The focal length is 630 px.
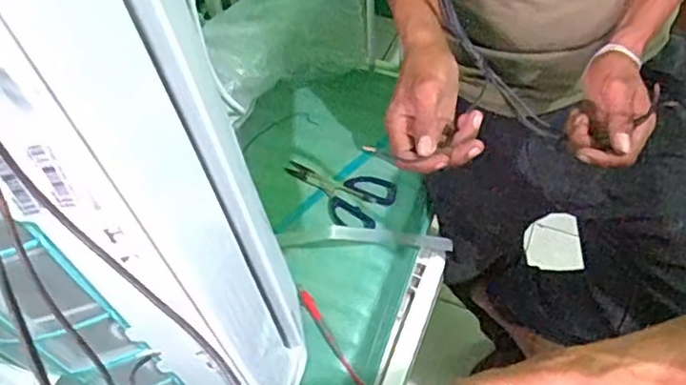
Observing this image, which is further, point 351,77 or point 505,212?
point 351,77

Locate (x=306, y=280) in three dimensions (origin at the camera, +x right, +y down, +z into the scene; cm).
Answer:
(-5.1, 12.2, 87.7)

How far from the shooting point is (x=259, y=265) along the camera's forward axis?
23.82 inches

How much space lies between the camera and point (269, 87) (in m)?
1.001

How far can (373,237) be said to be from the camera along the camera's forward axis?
89.2 centimetres

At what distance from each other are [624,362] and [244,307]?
1.161ft

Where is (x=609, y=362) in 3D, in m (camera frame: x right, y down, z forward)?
(0.128, 0.082, 0.305)

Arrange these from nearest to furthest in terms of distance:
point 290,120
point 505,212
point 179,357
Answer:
1. point 179,357
2. point 505,212
3. point 290,120

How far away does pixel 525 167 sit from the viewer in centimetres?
82.4

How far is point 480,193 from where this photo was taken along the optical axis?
0.910 metres

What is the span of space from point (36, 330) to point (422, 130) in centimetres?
35.7

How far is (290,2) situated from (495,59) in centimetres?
40.3

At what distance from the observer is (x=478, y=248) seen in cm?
101.9

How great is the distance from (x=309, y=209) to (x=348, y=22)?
12.85 inches

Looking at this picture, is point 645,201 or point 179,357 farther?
point 645,201

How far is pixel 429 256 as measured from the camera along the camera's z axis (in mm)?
1075

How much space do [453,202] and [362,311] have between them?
224 mm

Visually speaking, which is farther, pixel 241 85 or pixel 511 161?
pixel 241 85

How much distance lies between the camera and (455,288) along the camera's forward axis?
4.047 feet

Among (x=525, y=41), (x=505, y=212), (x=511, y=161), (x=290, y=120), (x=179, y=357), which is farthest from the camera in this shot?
(x=290, y=120)

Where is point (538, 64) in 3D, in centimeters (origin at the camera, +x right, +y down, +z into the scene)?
(23.1, -15.1, 74.7)

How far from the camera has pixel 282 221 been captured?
3.196 feet

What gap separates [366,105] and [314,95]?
0.092 meters
